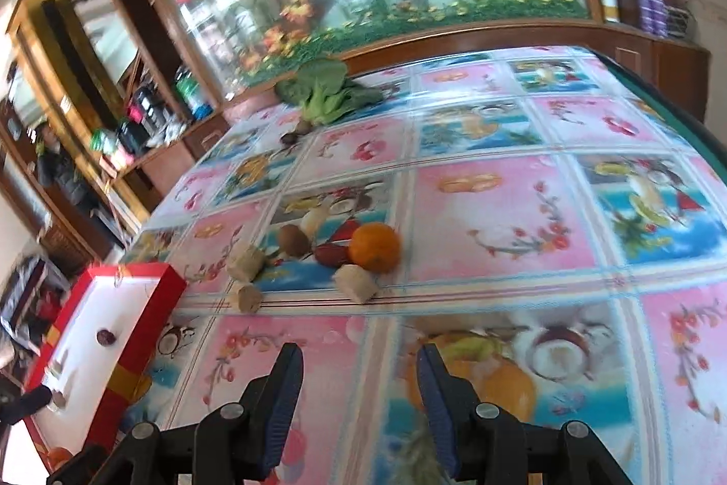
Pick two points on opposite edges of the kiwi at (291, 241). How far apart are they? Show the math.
Actual span ≈ 2.9 cm
Endpoints: (280, 227), (304, 257)
Apparent span = √((304 - 280)² + (257 - 227)²) = 38 px
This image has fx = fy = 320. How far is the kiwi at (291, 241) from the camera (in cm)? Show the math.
Distance from the camera = focal length · actual span / apparent span = 320 · 2.9 / 38 = 24.4 cm
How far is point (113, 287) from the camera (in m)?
0.321
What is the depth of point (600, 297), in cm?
13.2
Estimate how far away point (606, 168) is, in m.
0.186
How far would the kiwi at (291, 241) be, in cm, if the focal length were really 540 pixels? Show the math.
Distance from the camera = focal length · actual span / apparent span = 540 · 2.9 / 38 = 41.2 cm
